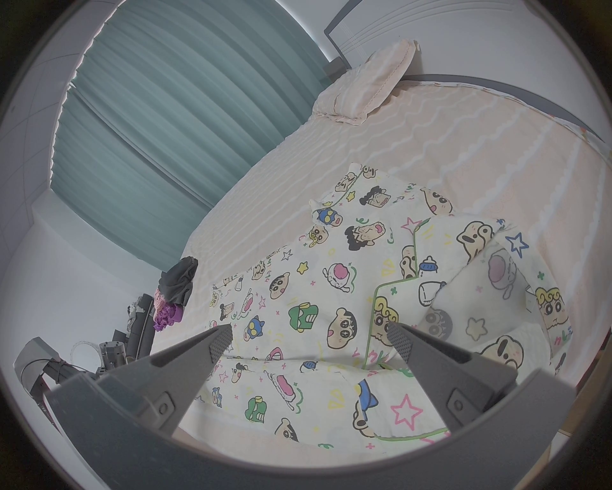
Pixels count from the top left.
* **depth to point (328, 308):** 215 mm.
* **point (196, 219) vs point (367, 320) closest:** Point (367, 320).
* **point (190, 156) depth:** 1196 mm.
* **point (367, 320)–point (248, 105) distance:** 1581 mm.
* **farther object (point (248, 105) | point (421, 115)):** Point (248, 105).
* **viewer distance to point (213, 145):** 1190 mm.
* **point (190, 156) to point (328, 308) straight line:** 1709 mm.
